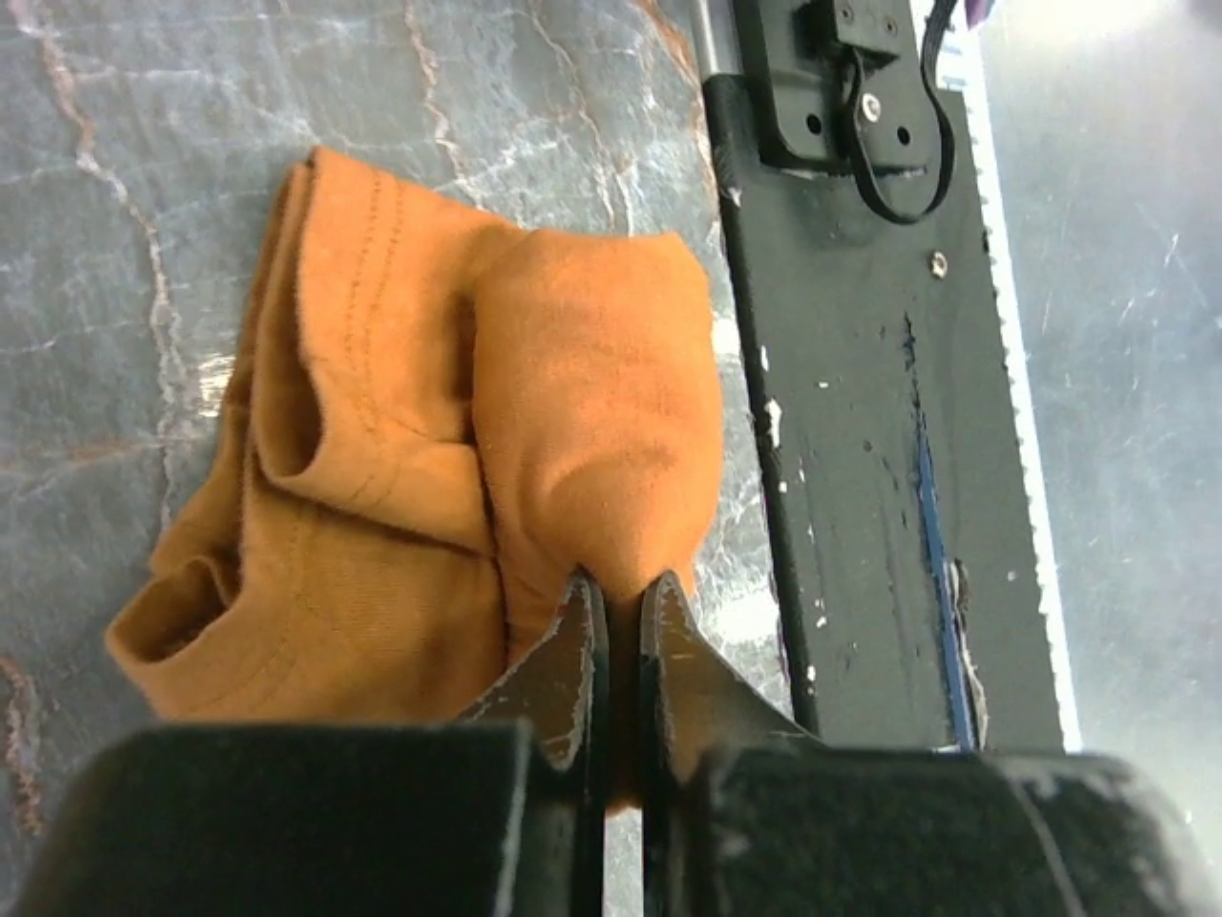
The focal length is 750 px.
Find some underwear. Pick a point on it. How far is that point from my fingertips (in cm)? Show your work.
Where the fingertips would meet: pixel (613, 555), depth ≈ 14.9 cm
Underwear: pixel (382, 440), depth ≈ 13.5 cm
Ahead = object depth − fingertip depth = 13.5 − 14.9 = -1.4 cm
Right of the fingertips ≈ -4.2 cm
Down from the fingertips ≈ -2.2 cm
Straight-line distance = √(ahead² + right² + down²) = √((-1.4)² + (-4.2)² + (-2.2)²) = 4.9 cm
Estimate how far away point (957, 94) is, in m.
0.25
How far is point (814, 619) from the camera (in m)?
0.21
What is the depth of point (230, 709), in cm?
12.9
